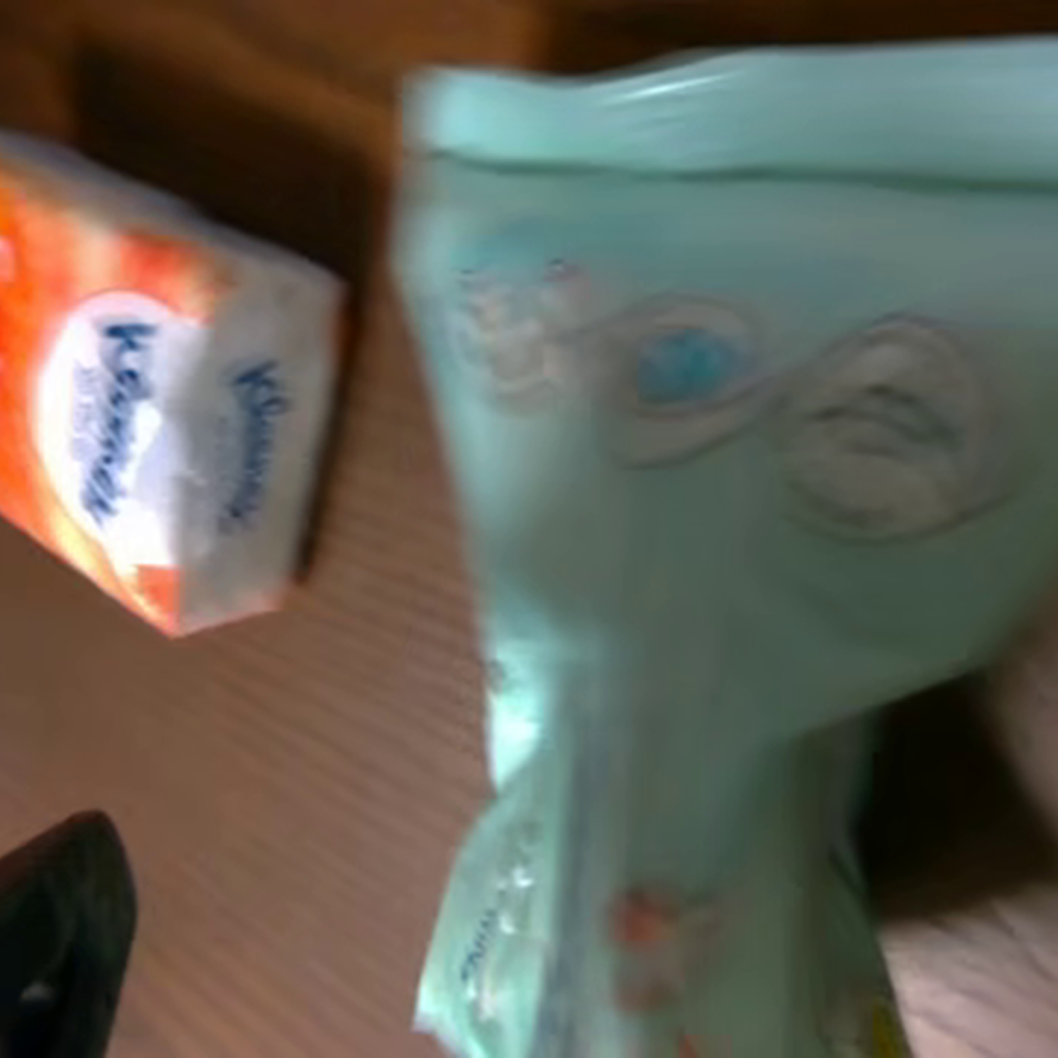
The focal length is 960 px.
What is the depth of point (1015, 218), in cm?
8.5
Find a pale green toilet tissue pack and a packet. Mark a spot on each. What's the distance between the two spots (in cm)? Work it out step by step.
Pale green toilet tissue pack: at (841, 292), depth ~ 8.8 cm
Packet: at (110, 336), depth ~ 11.9 cm
Difference in the image plane ~ 8.3 cm
Depth difference = 11.9 - 8.8 = 3.1 cm
Straight-line distance = sqrt(difference in the image plane**2 + depth difference**2) = sqrt(8.3**2 + 3.1**2) = 8.9 cm
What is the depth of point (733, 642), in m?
0.088
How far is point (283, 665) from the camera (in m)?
0.157
